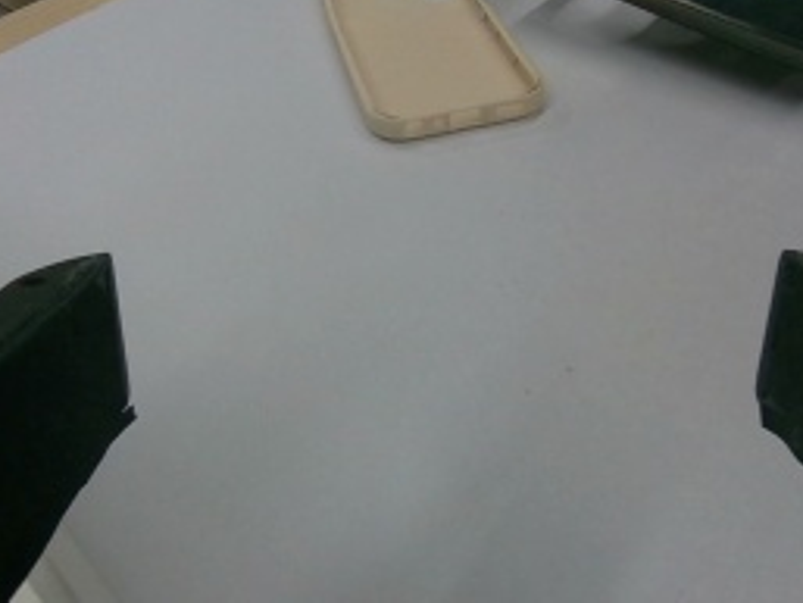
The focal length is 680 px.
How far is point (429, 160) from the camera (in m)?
0.29
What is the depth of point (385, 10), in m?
0.38
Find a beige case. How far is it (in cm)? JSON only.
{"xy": [445, 79], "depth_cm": 32.7}
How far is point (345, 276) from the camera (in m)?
0.24
